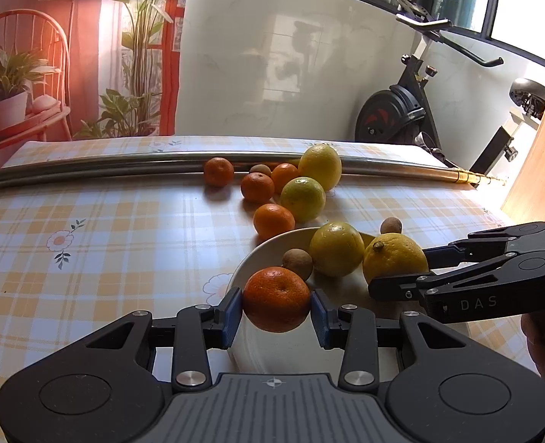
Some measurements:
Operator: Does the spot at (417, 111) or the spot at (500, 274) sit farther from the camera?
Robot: spot at (417, 111)
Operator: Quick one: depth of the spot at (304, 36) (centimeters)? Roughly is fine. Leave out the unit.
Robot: 121
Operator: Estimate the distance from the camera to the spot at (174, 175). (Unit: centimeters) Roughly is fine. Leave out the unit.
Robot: 34
